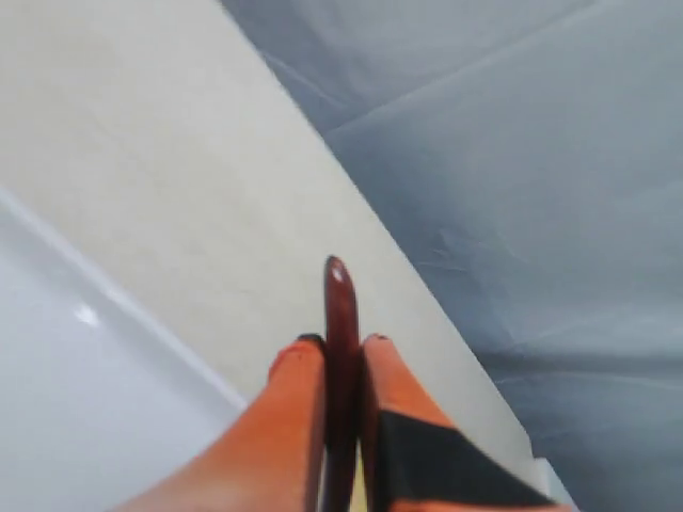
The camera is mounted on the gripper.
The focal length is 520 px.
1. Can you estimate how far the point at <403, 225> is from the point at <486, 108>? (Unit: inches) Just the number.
8.0
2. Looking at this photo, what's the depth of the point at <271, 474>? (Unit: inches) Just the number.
2.6
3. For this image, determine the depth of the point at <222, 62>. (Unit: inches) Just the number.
15.4
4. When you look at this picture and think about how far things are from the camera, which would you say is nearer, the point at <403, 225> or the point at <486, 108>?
point at <486, 108>
